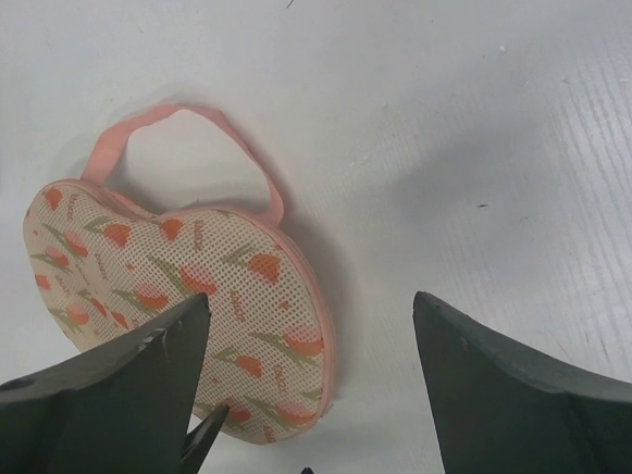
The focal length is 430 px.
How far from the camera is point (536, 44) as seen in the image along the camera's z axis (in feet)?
0.713

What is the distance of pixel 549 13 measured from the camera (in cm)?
21.2

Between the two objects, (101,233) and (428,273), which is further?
(101,233)

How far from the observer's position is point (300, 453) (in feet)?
1.163

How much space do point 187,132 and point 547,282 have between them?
0.268 meters

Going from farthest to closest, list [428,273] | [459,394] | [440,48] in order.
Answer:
1. [428,273]
2. [440,48]
3. [459,394]

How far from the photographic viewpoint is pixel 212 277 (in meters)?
0.280

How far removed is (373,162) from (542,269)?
117mm

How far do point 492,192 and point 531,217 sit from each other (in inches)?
0.99

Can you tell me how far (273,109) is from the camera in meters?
0.291

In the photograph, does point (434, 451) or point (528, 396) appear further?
point (434, 451)

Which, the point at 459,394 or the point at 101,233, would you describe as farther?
the point at 101,233

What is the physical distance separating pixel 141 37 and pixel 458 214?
0.877 feet

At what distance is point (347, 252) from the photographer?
11.46 inches

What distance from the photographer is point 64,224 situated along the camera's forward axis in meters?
0.347

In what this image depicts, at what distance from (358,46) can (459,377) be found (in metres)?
0.214

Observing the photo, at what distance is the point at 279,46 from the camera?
27.8 cm

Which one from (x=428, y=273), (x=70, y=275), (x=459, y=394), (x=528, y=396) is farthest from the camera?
(x=70, y=275)

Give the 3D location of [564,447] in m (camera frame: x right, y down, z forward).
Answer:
(0.036, 0.030, 0.060)

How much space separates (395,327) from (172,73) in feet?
0.812

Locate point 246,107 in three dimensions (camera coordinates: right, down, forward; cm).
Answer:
(-4.9, -9.1, 29.9)

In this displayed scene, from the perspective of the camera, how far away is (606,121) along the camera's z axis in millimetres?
212

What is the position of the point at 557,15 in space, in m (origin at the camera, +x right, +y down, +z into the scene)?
(0.119, -0.109, 0.211)
